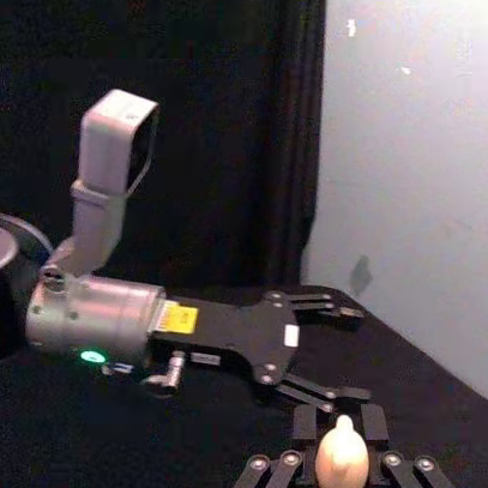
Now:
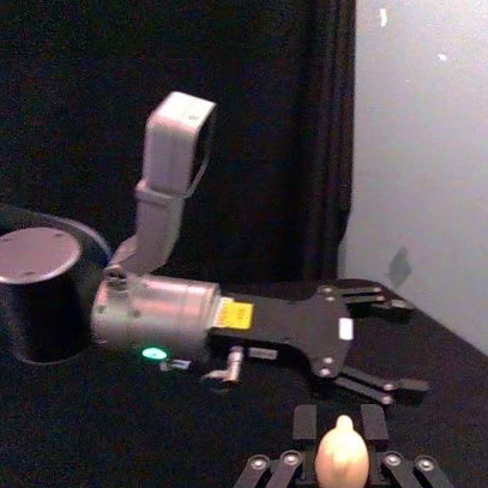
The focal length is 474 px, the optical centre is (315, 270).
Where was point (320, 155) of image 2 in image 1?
[286, 161]
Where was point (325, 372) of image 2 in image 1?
[267, 379]
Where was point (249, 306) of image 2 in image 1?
[194, 310]
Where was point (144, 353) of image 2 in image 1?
[82, 356]
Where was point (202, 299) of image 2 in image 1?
[143, 302]
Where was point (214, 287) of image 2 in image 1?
[157, 290]
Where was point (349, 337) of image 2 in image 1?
[294, 344]
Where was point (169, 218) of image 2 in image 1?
[108, 219]
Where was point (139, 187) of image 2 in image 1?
[75, 186]
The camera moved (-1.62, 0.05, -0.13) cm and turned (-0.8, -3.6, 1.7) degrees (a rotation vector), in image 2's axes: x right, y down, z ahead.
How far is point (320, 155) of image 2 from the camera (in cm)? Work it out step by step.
Match in image 1: (286, 161)
Lens distortion: small
With the camera's turn undone = (286, 161) rotated by (0.8, 3.6, -1.7) degrees = (312, 155)
Shift in x = 312 - 320 = -8 px, too small to triangulate
Estimated depth ≈ 92.3 cm
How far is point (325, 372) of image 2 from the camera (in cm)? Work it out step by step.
Match in image 1: (267, 379)
Lens distortion: small
With the camera's turn undone = (267, 379) rotated by (0.8, 3.6, -1.7) degrees = (300, 373)
Shift in x = 300 - 325 = -25 px
Pixels from centre = 300 - 315 = -15 px
Depth = (focal length × move right - pixels from centre × move ahead) / shift = (474 × (-1.62) - (-15) × (-0.13)) / (-25) = (-767.88 - 1.95) / (-25) = -769.83 / (-25) = 30.8 cm
